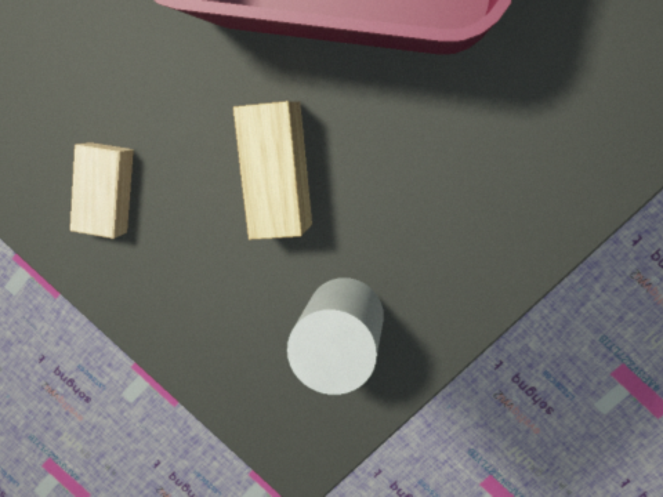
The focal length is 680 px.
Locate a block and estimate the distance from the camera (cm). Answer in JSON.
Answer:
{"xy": [274, 169], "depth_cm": 36.3}

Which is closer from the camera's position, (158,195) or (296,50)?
(296,50)

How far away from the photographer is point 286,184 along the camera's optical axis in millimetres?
364

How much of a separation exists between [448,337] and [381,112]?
0.138 metres

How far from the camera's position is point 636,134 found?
1.219 ft

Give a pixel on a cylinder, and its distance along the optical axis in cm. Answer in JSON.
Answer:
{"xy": [337, 337], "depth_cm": 34.9}

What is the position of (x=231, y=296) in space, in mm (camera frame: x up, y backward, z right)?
(-30, -422, -62)

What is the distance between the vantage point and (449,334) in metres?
0.408

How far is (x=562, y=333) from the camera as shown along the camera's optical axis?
4.381 feet

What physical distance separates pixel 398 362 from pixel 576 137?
16.5 cm

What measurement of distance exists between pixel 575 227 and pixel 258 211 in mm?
177

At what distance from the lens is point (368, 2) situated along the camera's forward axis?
372 mm

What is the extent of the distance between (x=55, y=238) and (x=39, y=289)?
3.738 ft

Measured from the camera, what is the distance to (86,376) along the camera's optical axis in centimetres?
149.5

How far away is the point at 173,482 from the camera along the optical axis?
1.522m

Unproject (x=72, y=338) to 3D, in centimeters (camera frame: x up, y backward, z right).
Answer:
(-19.9, -148.1, -57.0)

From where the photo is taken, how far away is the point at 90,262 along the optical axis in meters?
0.430
